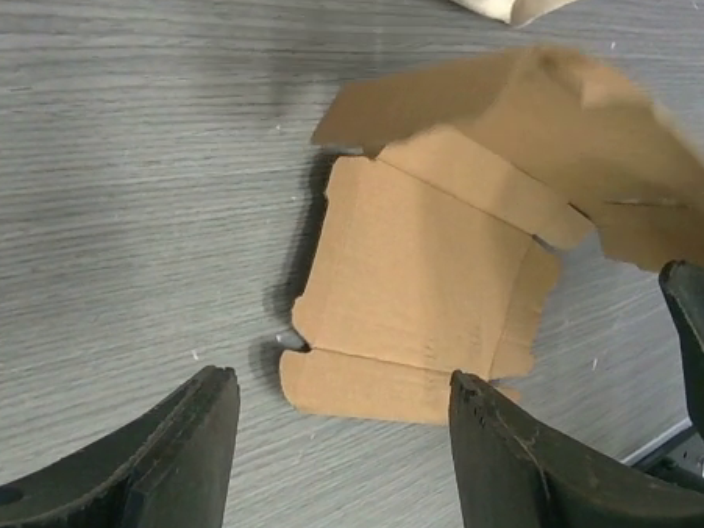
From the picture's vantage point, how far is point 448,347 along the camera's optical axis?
295 mm

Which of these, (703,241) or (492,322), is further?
(492,322)

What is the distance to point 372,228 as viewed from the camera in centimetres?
25.1

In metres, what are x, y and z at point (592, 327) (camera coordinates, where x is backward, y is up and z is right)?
(-0.386, -0.040, 0.153)

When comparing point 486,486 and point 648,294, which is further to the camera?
point 648,294

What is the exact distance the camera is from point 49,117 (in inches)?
6.83

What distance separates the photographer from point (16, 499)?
0.069 metres

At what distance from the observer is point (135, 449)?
0.091 m

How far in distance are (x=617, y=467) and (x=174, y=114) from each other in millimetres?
164

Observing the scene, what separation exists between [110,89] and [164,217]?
0.135ft

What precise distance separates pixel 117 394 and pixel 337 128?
11.6cm

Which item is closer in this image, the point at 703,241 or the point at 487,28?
the point at 703,241

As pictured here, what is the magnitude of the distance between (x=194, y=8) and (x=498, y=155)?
146 mm

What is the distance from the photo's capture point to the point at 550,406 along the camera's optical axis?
37.2 centimetres

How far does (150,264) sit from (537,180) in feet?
0.617

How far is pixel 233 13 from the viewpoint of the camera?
0.202 metres

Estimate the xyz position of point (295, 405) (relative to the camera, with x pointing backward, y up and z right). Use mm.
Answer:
(-240, -56, -22)

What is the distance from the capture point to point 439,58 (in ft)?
0.861

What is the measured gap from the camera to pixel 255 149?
216mm

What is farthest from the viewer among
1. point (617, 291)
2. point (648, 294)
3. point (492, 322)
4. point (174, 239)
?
point (648, 294)

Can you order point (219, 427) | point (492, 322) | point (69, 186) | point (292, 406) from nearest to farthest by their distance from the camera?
point (219, 427), point (69, 186), point (292, 406), point (492, 322)

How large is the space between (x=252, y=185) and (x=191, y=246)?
3.1 centimetres

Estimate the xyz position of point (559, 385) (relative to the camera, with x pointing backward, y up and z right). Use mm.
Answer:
(-374, -75, 129)
